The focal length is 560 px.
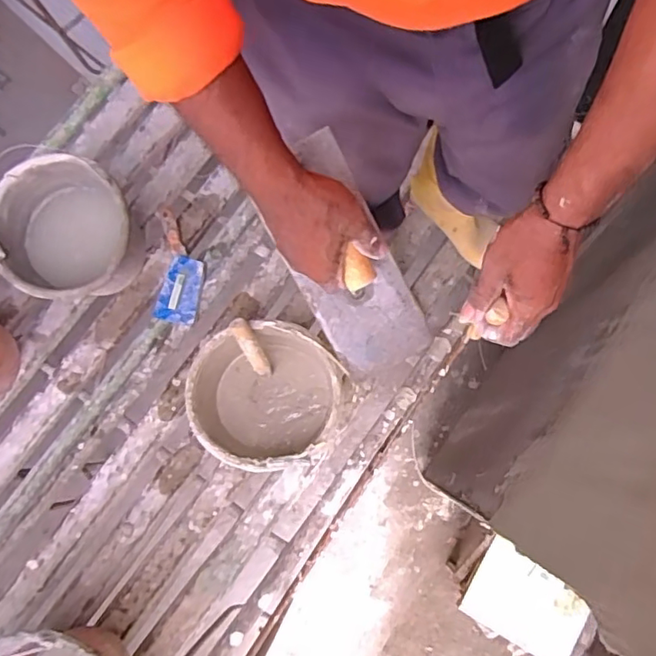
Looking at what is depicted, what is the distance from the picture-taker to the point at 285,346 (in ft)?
3.751

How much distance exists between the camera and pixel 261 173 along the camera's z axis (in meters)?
0.423

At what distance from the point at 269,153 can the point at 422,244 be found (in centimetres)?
88.0

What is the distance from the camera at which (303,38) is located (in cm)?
48.4

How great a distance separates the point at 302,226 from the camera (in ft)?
1.480

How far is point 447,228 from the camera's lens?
3.856 feet

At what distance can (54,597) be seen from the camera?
1.188 m

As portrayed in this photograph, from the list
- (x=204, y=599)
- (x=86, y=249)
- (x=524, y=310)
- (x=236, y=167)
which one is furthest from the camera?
(x=86, y=249)

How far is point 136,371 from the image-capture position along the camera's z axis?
127.1 centimetres

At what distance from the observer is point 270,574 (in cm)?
115.3

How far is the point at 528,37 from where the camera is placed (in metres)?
0.499

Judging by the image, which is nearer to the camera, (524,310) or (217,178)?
(524,310)

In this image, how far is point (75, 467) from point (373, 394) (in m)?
0.655

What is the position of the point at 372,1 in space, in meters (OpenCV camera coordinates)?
(0.032, -0.221, 0.382)

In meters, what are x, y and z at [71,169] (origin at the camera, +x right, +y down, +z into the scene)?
(-0.505, -0.316, 1.177)

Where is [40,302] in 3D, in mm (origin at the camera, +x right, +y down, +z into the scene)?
(-641, -57, 1329)

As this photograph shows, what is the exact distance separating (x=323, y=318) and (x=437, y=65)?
0.262 m

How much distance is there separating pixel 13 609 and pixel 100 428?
39.4 centimetres

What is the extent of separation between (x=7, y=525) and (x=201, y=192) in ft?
2.719

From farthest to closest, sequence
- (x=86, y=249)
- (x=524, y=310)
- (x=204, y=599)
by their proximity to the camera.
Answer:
(x=86, y=249) > (x=204, y=599) > (x=524, y=310)

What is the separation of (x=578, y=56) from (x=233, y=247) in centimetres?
88.0

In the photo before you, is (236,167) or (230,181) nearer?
(236,167)

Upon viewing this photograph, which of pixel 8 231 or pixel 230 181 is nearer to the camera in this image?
pixel 8 231
